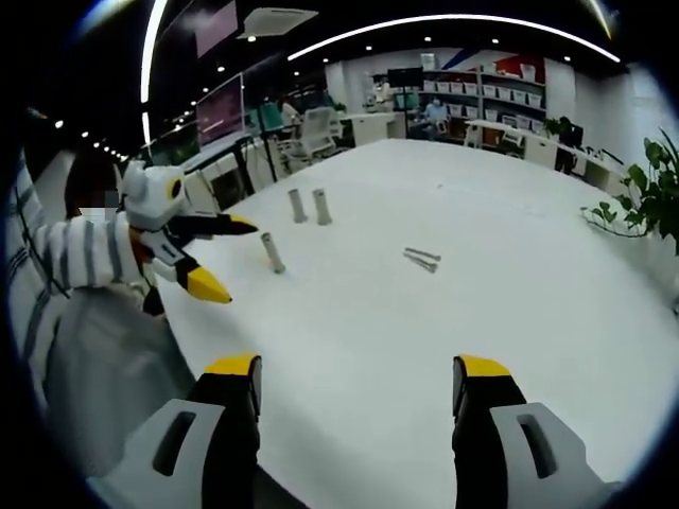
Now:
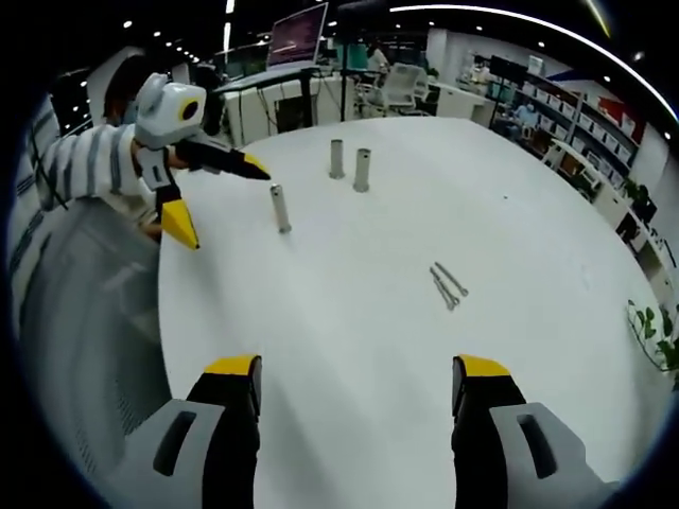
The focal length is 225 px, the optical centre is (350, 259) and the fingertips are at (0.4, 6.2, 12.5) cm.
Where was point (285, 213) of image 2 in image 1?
[277, 256]
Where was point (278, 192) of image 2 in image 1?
[269, 238]
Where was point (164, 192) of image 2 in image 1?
[183, 264]
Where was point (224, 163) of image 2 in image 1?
[214, 228]
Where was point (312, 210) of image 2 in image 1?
[295, 250]
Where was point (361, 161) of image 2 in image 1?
[318, 200]
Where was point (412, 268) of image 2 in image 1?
[389, 260]
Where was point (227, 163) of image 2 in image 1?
[216, 227]
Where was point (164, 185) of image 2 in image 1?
[180, 258]
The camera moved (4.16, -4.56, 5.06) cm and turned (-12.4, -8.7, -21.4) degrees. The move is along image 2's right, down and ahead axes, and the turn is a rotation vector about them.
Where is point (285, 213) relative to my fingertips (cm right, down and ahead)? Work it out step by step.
Match in image 1: (277, 256)
Lens distortion: small
Corrected for the turn = (277, 256) rotated by (12.4, 8.7, 21.4) degrees = (326, 188)
Shift in x = 326 - 285 = 41 px
Pixels from centre = 326 - 350 = -24 px
Depth = (focal length * move right - pixels from centre * move ahead) / shift = (225 * 4.16 - (-24) * 5.06) / 41 = (936 - (-121.44)) / 41 = 1057.44 / 41 = 25.8 cm
Right of the camera: about -7.7 cm
Down from the camera: about -5.5 cm
Offset = (right, down, depth) - fingertips = (-7.7, -5.5, 25.8) - (0.4, 6.2, 12.5) = (-8.1, -11.7, 13.3) cm
Between the fingers? no
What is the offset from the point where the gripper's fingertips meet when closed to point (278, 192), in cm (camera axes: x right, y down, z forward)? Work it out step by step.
Match in image 1: (269, 238)
Lens distortion: small
Corrected for the turn = (269, 238) rotated by (12.4, 8.7, 21.4) degrees = (324, 167)
Shift in x = 324 - 278 = 46 px
Pixels from centre = 324 - 350 = -26 px
Depth = (focal length * move right - pixels from centre * move ahead) / shift = (225 * 4.16 - (-26) * 5.06) / 46 = (936 - (-131.56)) / 46 = 1067.56 / 46 = 23.2 cm
Right of the camera: about -8.0 cm
Down from the camera: about -7.4 cm
Offset = (right, down, depth) - fingertips = (-8.0, -7.4, 23.2) - (0.4, 6.2, 12.5) = (-8.4, -13.6, 10.7) cm
Between the fingers? no
